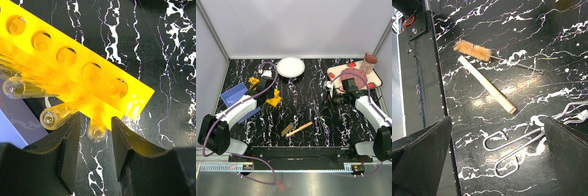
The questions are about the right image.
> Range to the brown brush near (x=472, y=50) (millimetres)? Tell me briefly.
Around 341 millimetres.
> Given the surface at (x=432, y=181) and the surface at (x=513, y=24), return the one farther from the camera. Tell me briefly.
The surface at (x=513, y=24) is deeper.
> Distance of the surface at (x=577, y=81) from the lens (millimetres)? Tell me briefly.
Around 255 millimetres.
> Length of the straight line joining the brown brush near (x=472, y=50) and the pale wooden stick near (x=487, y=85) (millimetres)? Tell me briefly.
It comes to 89 millimetres.
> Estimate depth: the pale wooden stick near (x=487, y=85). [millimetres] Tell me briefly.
The depth is 311 millimetres.
